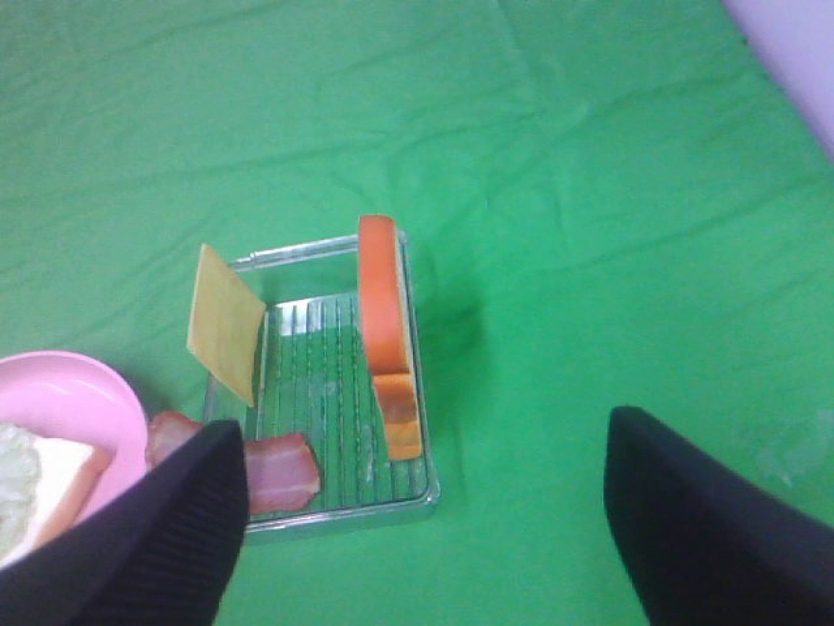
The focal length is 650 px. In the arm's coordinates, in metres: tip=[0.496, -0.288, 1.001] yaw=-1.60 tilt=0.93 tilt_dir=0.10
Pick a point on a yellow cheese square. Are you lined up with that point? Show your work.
Yellow cheese square: at (227, 313)
Where the gripper would land if lowered straight down: (489, 615)
Error right in the image ≈ -0.161 m
Error up in the image ≈ 0.181 m
Image right, in the arm's axes = (cos(yaw), sin(yaw)) = (cos(-1.60), sin(-1.60)) = (-0.029, -1.000)
Image up, in the arm's axes = (-sin(yaw), cos(yaw)) = (1.000, -0.029)
Move = error right * image right + error up * image up = -0.161 * (-0.029, -1.000) + 0.181 * (1.000, -0.029) = (0.186, 0.156) m
New position = tip + move = (0.496, -0.288) + (0.186, 0.156) = (0.682, -0.132) m
Distance to move = sqrt(0.186^2 + 0.156^2) = 0.243 m
Lined up (within 0.02 m)? 0.243 >= 0.02, so no
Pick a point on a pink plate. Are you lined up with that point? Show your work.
Pink plate: at (59, 394)
Where the gripper would land if lowered straight down: (489, 615)
Error right in the image ≈ -0.289 m
Error up in the image ≈ 0.145 m
Image right, in the arm's axes = (cos(yaw), sin(yaw)) = (cos(-1.60), sin(-1.60)) = (-0.029, -1.000)
Image up, in the arm's axes = (-sin(yaw), cos(yaw)) = (1.000, -0.029)
Move = error right * image right + error up * image up = -0.289 * (-0.029, -1.000) + 0.145 * (1.000, -0.029) = (0.153, 0.285) m
New position = tip + move = (0.496, -0.288) + (0.153, 0.285) = (0.649, -0.003) m
Distance to move = sqrt(0.153^2 + 0.285^2) = 0.323 m
Lined up (within 0.02 m)? 0.323 >= 0.02, so no
